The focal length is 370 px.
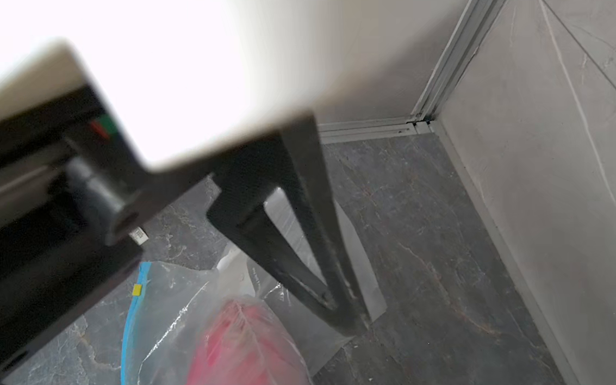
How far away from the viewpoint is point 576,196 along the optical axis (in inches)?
18.44

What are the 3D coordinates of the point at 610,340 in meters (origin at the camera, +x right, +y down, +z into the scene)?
(0.370, 0.171, 0.429)

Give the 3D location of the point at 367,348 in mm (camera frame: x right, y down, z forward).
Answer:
(74, 183, 438)

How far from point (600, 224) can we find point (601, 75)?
6.30 inches

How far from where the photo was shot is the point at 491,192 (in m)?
0.605

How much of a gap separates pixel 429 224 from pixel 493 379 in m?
0.217

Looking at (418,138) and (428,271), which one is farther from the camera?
(418,138)

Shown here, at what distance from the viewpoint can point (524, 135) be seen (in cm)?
54.1

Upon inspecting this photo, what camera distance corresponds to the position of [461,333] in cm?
46.7

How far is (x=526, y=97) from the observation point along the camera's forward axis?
53.7cm

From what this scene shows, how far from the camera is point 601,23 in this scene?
439 mm

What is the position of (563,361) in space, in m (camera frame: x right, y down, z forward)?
(0.344, 0.214, 0.468)

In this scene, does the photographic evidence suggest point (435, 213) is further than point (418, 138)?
No

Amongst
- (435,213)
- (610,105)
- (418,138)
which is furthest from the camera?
(418,138)

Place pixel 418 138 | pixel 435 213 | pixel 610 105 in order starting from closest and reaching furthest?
pixel 610 105, pixel 435 213, pixel 418 138

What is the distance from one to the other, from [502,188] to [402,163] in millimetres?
159

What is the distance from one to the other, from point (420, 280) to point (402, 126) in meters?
0.291

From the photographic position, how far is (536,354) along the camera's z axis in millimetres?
466

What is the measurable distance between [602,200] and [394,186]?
0.858 ft

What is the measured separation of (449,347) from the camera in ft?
1.487

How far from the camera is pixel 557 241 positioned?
49.4 centimetres

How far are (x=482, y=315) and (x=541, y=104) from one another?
28.0cm

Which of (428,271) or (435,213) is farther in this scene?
(435,213)
